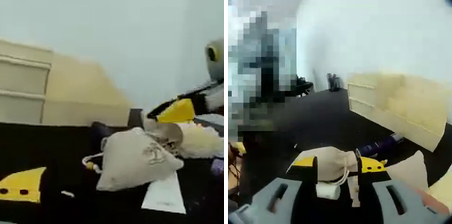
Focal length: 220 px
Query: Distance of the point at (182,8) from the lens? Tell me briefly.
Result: Its depth is about 824 millimeters.
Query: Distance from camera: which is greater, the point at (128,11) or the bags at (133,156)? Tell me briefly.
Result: It would be the point at (128,11).
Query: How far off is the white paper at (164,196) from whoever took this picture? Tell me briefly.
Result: Around 229 millimeters.
